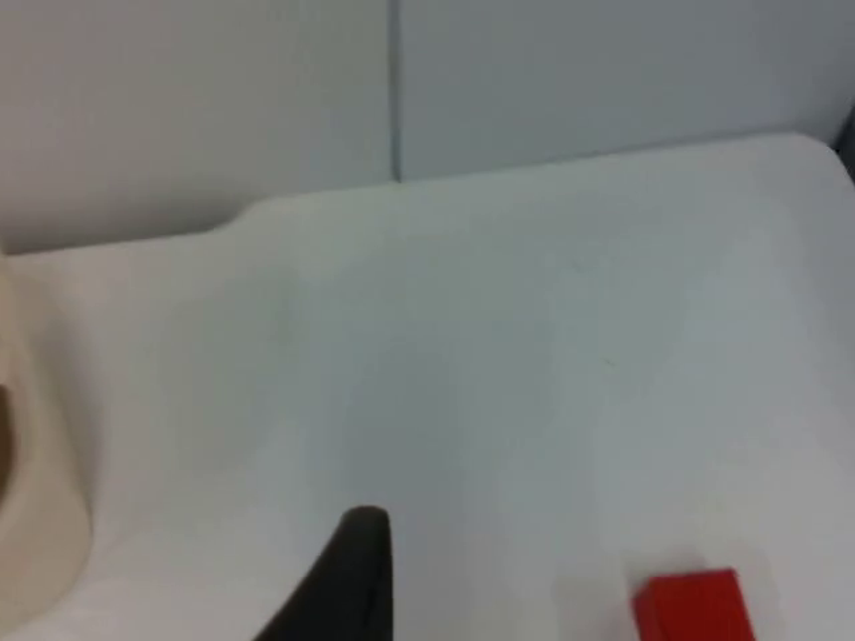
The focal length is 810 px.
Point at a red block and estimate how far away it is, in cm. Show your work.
Location: (688, 608)
Endpoints: (632, 604), (744, 604)
Size in pixels = 744 − 632 = 112 px
Actual size ≈ 6.5 cm
Depth = focal length × actual size / size in pixels = 810 × 6.5 / 112 = 47.0 cm
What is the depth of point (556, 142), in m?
0.678
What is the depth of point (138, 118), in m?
0.585
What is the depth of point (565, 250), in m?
0.649
